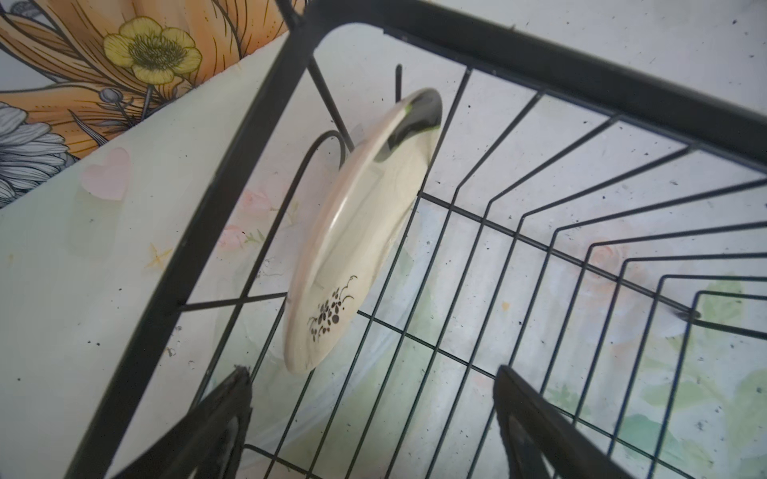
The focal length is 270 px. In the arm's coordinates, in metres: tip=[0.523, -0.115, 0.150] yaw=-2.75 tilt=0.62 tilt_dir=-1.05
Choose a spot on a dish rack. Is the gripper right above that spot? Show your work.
Dish rack: at (645, 112)
Spot straight below the gripper: (386, 321)
Offset right in the picture ≈ 0.088 m
Offset up in the picture ≈ 0.083 m
Picture right, in the arm's axes = (cos(yaw), sin(yaw)) = (cos(-2.75), sin(-2.75)) = (-0.924, -0.382)
Picture up, in the arm's axes = (-sin(yaw), cos(yaw)) = (0.382, -0.924)
Move = offset right × picture right + offset up × picture up = 0.088 × (-0.924, -0.382) + 0.083 × (0.382, -0.924) = (-0.050, -0.110) m
Goal = tip + move = (0.523, -0.115) + (-0.050, -0.110) = (0.473, -0.225) m
Length of the move = √((-0.050)² + (-0.110)²) = 0.121 m
Lined up (within 0.02 m)? 0.121 ≥ 0.02, so no
